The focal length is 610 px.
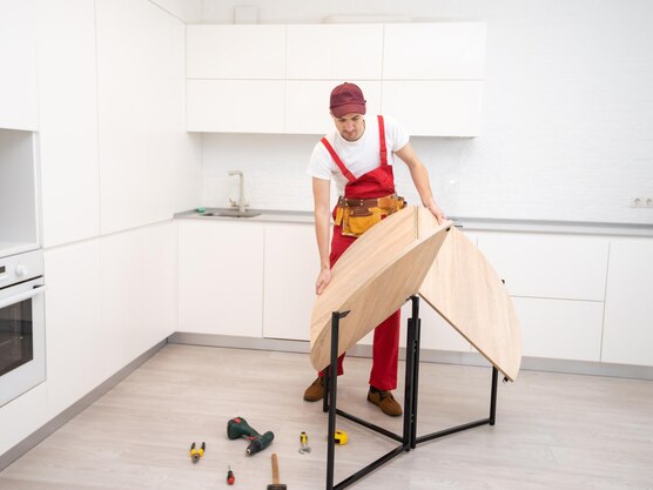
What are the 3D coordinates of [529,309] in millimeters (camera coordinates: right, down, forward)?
(1274, 407, 3899)

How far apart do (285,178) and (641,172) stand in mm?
2488

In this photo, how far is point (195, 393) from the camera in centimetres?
339

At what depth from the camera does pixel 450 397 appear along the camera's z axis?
3461mm

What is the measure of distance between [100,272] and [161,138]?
114cm

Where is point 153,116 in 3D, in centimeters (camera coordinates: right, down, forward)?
(-107, -79, 376)

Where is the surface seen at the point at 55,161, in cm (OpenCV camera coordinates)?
(-120, -37, 269)

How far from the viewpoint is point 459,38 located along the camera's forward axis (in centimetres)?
401

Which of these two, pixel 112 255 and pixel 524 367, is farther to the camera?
pixel 524 367

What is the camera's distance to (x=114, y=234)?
328 cm

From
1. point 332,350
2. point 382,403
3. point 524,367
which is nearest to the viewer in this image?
point 332,350

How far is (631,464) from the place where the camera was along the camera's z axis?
107 inches

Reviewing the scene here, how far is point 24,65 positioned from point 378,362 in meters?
2.13

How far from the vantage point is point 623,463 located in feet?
8.99

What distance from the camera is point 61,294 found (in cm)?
277

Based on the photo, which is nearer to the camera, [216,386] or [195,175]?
[216,386]

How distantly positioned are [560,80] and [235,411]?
10.1 ft

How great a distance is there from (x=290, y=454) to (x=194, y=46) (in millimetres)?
2864

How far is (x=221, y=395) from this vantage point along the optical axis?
337 cm

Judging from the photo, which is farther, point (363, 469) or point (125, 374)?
point (125, 374)

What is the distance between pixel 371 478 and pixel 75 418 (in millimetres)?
1504

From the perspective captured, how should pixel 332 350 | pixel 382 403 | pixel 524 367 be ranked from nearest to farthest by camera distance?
pixel 332 350 → pixel 382 403 → pixel 524 367

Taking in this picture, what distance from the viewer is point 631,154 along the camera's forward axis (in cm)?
425
